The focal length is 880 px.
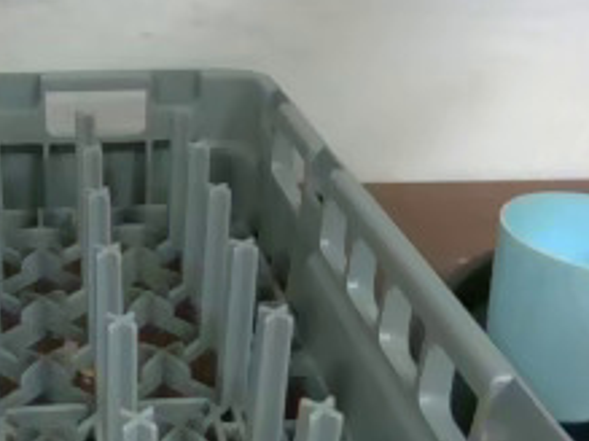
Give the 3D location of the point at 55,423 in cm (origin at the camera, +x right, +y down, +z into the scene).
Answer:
(-10.0, 8.5, 35.1)

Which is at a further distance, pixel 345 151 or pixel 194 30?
pixel 345 151

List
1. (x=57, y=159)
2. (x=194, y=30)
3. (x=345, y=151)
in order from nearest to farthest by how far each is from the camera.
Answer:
(x=57, y=159) → (x=194, y=30) → (x=345, y=151)

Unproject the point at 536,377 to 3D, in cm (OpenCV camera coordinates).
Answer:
(10.4, 7.0, 40.6)

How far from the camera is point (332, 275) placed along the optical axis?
0.391 m

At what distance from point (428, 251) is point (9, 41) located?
0.987 feet

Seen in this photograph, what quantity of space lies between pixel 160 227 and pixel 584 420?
0.249 meters

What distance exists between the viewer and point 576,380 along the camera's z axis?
40.3cm

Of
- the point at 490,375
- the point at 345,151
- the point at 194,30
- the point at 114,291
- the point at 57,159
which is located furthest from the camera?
the point at 345,151

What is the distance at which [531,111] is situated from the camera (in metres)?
0.676

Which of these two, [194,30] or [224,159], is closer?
[224,159]

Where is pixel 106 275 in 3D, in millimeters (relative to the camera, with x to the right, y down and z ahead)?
(-86, 25, 391)

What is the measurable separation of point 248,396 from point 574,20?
41.0 cm

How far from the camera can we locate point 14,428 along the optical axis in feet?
1.128

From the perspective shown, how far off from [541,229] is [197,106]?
0.210 m

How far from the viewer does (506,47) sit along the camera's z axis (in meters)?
0.651

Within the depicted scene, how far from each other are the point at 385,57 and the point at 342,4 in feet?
0.162

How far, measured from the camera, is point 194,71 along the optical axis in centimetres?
51.9

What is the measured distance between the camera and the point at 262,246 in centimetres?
49.5

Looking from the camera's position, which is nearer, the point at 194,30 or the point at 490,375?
the point at 490,375

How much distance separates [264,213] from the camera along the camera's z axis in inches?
19.36

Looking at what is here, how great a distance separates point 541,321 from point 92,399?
0.634 ft

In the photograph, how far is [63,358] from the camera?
15.19 inches
